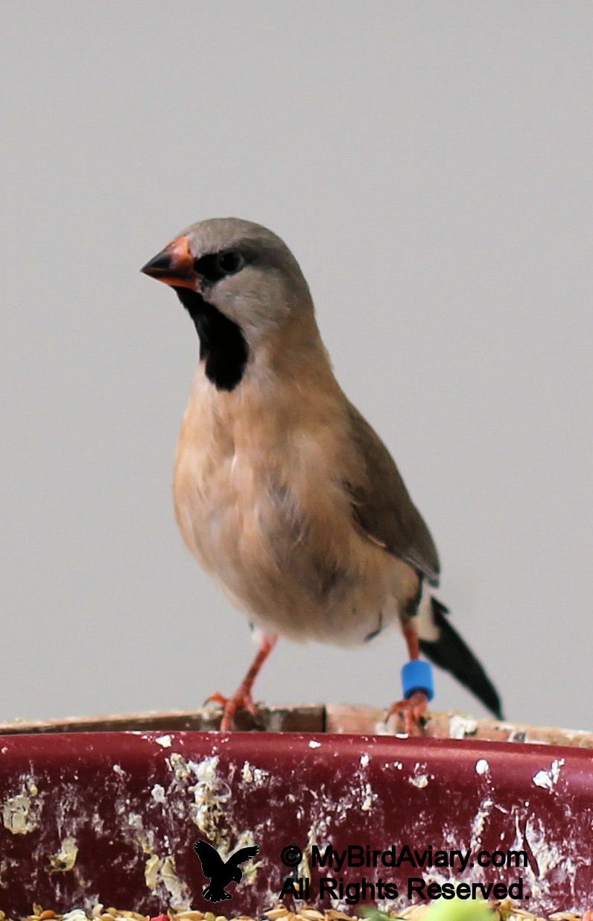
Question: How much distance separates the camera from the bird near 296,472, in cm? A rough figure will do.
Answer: Maybe 30 centimetres.

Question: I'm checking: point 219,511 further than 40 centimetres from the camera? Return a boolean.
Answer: False

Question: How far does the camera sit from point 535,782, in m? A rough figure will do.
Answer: Roughly 0.23 metres.

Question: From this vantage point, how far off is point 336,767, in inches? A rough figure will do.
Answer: It's about 9 inches away.

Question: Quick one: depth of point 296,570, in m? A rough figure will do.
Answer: It's roughly 0.30 metres from the lens.

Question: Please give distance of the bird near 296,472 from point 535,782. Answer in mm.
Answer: About 80 millimetres.

